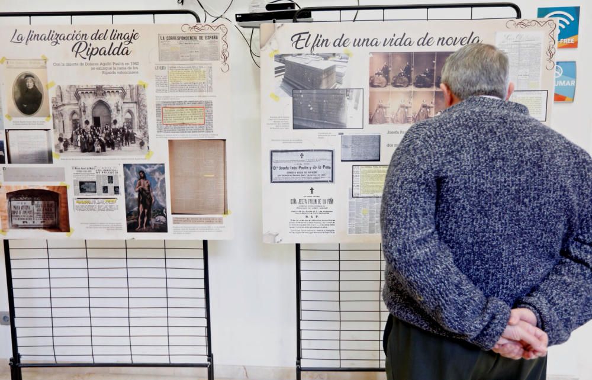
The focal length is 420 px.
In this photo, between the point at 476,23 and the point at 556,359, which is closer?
the point at 476,23

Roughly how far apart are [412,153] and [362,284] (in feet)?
4.71

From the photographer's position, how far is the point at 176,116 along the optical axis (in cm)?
184

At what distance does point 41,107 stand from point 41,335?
1413 millimetres

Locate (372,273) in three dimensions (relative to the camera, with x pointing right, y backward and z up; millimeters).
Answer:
(420, -2314, -459)

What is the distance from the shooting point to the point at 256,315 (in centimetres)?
240

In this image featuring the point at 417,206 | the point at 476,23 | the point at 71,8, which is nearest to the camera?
the point at 417,206

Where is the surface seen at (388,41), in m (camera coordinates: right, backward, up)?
(0.38, -1.76, 0.62)

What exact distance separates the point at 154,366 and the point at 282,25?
1742 millimetres

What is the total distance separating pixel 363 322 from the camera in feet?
7.74

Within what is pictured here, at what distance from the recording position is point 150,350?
8.05ft

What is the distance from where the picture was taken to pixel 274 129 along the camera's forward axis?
5.95 feet

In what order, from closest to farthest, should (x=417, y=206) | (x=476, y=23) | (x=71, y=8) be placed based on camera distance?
(x=417, y=206) < (x=476, y=23) < (x=71, y=8)

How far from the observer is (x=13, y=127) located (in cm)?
189

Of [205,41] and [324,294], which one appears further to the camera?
[324,294]

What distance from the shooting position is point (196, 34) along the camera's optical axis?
1796mm

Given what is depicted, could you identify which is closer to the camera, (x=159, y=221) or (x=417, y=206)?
(x=417, y=206)

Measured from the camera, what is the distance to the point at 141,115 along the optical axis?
186 cm

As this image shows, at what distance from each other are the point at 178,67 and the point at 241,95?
0.45 metres

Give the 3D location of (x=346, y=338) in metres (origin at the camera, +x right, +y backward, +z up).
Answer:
(0.28, -2.36, -0.83)

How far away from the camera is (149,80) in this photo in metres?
1.83

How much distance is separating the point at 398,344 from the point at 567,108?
1.65 m

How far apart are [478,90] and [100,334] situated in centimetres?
240
